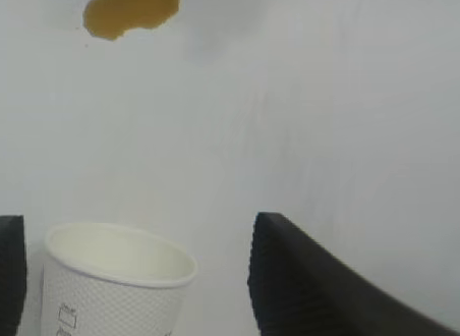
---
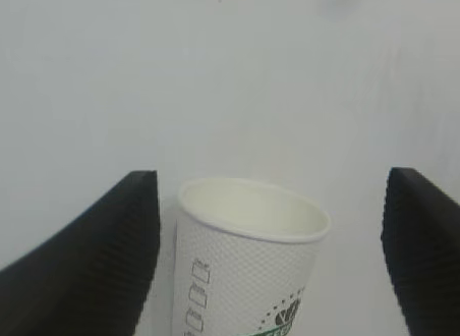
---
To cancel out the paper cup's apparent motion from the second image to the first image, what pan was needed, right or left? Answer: Left.
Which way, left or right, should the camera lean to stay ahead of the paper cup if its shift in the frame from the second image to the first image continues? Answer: Left.
